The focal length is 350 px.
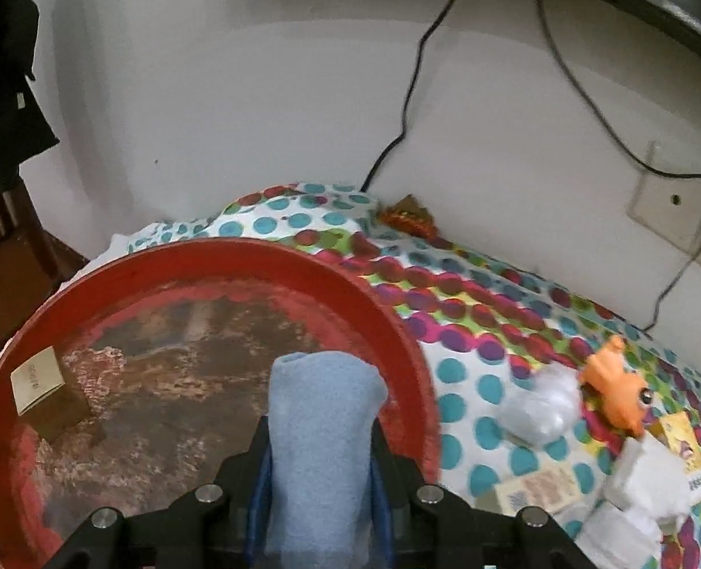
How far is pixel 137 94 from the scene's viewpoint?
0.510 metres

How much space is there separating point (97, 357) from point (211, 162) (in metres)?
0.397

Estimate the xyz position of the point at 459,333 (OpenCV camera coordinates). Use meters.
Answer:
(0.092, 0.039, 0.284)

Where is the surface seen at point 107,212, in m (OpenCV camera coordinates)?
(-0.686, -0.233, 0.825)

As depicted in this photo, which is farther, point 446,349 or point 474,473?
point 446,349

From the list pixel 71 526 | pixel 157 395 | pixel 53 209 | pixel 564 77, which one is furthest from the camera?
pixel 53 209

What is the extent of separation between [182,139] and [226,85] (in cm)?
15.6

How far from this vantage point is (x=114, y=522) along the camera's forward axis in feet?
0.166

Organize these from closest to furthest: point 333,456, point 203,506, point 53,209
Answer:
1. point 203,506
2. point 333,456
3. point 53,209

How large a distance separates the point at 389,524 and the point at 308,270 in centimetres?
23.7

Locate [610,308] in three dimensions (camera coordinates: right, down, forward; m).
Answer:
(0.305, 0.016, 0.329)

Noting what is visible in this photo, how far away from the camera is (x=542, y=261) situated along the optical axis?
0.355 m

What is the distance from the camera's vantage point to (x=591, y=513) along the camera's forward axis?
6.43 inches

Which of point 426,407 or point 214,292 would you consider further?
point 214,292

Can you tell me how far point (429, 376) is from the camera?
0.667 ft

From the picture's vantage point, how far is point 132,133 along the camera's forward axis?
582 millimetres

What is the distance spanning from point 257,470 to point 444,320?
0.787 feet

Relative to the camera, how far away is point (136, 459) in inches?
6.81

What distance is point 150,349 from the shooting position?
243 millimetres

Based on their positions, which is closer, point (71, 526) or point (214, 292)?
point (71, 526)

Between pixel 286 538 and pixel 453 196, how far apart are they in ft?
1.210

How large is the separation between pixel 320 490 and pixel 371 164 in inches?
15.00

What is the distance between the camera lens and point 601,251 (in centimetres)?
30.8
